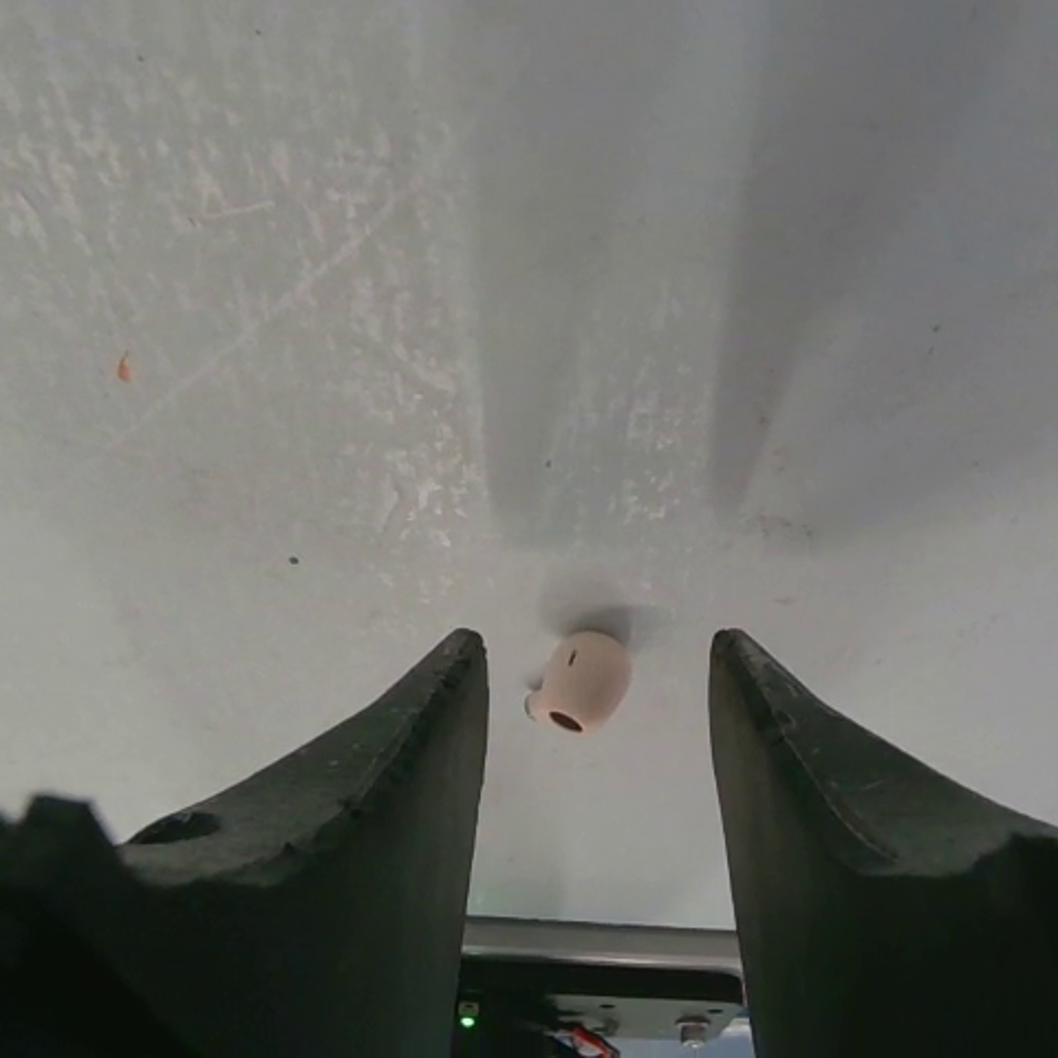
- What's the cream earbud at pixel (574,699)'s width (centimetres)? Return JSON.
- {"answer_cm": 1.4}
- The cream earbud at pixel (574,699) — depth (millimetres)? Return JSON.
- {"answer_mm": 168}
